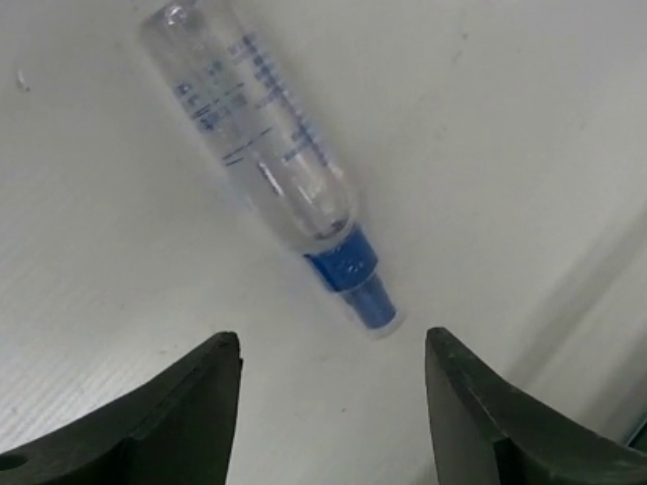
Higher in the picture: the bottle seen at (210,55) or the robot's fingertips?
the bottle seen at (210,55)
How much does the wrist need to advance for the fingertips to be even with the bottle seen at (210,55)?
8.8 centimetres
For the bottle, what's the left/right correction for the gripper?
3.8 centimetres left
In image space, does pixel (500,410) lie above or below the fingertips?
below
